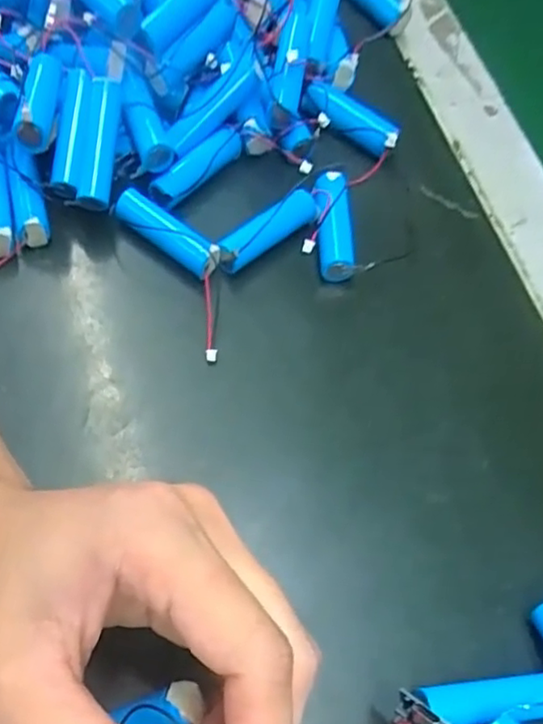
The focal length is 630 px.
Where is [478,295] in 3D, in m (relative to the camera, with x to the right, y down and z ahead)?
(0.089, -0.025, 0.306)

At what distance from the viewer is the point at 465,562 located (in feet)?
0.776

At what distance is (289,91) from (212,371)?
0.492 ft

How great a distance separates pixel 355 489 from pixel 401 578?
38 mm

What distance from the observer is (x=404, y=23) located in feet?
1.283

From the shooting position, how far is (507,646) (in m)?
0.223

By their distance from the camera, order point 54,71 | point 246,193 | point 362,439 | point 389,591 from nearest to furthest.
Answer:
point 389,591, point 362,439, point 54,71, point 246,193

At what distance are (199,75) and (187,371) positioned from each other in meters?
0.142

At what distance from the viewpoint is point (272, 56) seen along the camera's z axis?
351mm

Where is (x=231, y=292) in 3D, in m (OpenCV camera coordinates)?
(-0.018, -0.027, 0.283)

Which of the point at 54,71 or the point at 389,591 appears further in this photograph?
the point at 54,71

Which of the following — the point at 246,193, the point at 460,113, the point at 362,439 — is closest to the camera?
the point at 362,439

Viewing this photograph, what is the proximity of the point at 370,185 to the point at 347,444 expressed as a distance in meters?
0.135

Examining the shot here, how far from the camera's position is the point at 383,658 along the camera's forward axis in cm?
21.3

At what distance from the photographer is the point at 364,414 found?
0.860 ft

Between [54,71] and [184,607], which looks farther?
[54,71]

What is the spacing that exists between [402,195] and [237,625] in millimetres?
248

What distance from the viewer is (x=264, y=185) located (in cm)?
32.9

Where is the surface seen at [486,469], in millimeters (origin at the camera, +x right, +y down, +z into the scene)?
(83, 44, 256)

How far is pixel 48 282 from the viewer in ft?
0.924

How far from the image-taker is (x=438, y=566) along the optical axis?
233 millimetres

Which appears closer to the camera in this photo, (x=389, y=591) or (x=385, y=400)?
(x=389, y=591)

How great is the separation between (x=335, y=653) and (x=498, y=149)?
10.30 inches
